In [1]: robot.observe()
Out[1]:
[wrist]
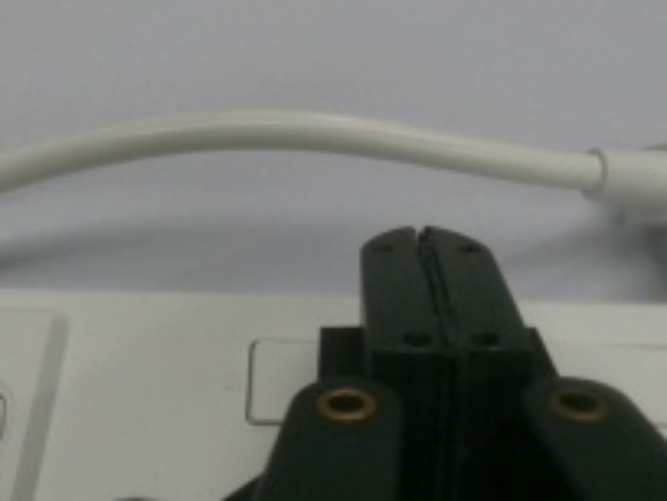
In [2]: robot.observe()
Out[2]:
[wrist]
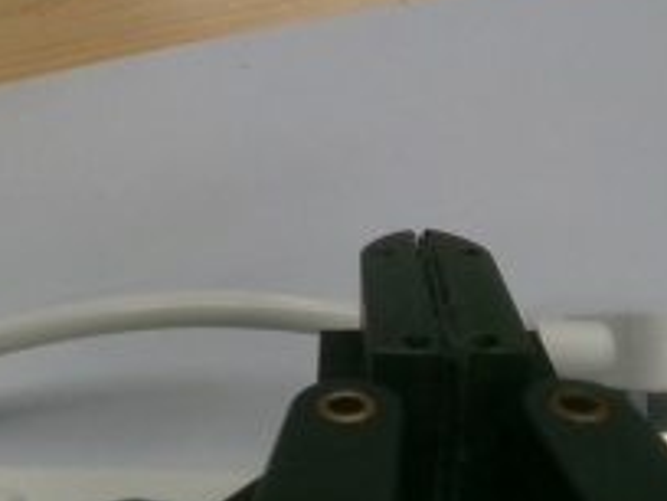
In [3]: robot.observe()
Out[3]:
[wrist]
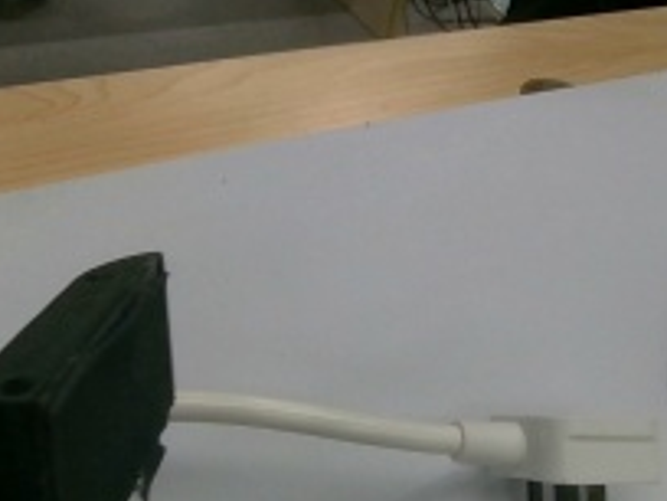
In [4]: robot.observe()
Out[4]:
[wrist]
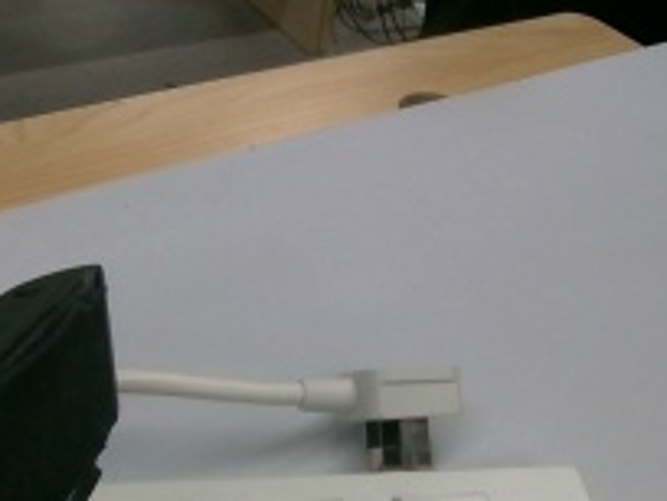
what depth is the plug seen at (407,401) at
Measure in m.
0.225 meters.
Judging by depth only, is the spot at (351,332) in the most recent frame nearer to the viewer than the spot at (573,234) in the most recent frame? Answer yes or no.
Yes.
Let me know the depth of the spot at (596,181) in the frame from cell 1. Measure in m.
0.135 meters.
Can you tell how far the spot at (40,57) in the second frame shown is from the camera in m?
0.264 meters.
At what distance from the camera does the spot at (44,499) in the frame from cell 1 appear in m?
0.098 meters.
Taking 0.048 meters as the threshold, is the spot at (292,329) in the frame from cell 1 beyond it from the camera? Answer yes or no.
Yes.
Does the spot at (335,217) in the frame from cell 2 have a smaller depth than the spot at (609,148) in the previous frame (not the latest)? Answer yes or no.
Yes.
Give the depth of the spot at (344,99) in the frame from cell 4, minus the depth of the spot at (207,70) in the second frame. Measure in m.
0.221 meters.
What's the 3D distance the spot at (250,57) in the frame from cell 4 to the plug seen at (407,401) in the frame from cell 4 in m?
1.585 meters.
